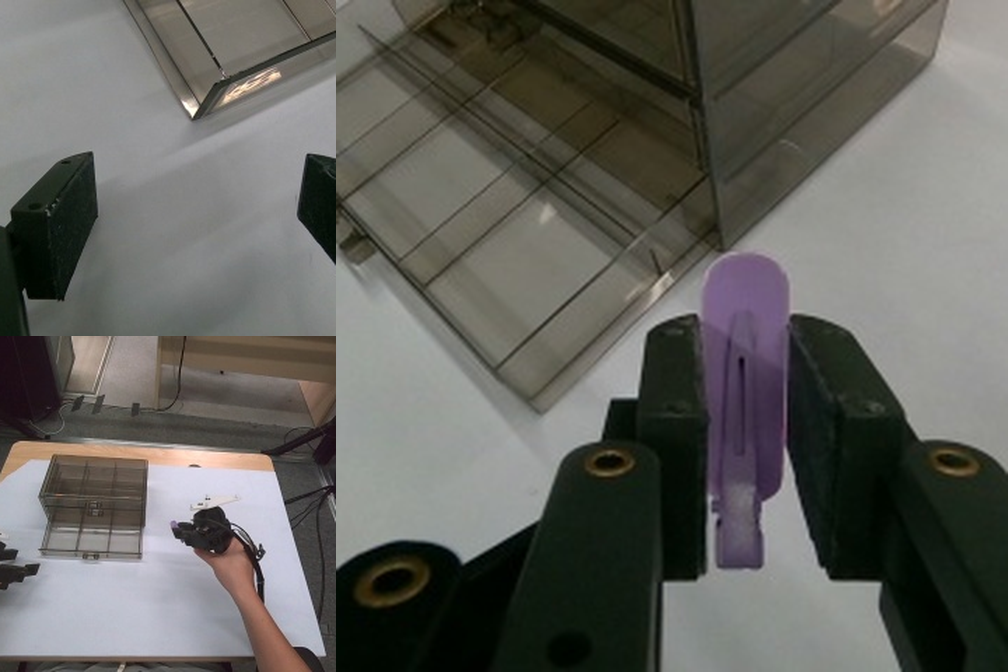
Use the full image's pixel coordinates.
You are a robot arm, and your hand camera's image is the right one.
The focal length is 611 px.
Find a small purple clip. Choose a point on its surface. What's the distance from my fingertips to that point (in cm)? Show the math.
Where the fingertips would meet: pixel (744, 370), depth ≈ 11.2 cm
Small purple clip: pixel (746, 379), depth ≈ 9.4 cm
Ahead = object depth - fingertip depth = 9.4 - 11.2 = -1.8 cm
Right of the fingertips ≈ -0.1 cm
Down from the fingertips ≈ 0.0 cm
Straight-line distance = √(ahead² + right² + down²) = √((-1.8)² + (-0.1)² + 0.0²) = 1.8 cm
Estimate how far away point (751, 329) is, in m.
0.094
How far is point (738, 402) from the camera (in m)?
0.094
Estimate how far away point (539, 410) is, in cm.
20.6
